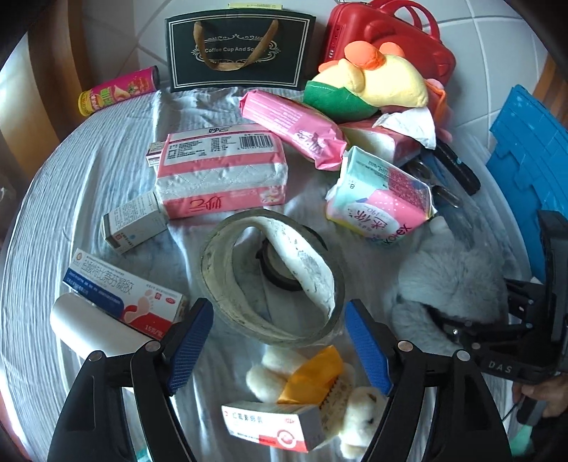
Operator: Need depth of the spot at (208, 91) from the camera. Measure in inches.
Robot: 13.1 inches
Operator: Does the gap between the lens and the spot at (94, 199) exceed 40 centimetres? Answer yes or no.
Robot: no
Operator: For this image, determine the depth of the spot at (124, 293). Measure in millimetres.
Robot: 134 millimetres
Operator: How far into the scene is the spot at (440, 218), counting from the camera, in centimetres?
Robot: 21.5 centimetres
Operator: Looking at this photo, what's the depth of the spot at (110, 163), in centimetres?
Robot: 22.6 centimetres
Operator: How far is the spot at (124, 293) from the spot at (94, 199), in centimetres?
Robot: 15.7 centimetres
